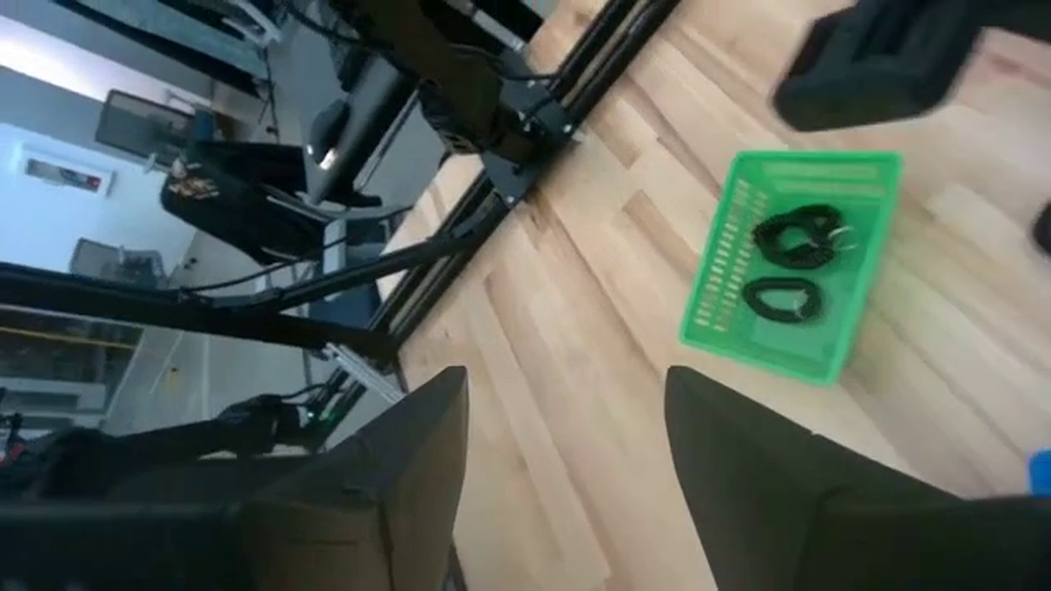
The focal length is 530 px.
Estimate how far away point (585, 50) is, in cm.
60.8
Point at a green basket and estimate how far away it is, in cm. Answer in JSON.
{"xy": [779, 181], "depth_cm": 40.7}
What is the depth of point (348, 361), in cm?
74.3
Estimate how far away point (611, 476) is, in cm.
49.2
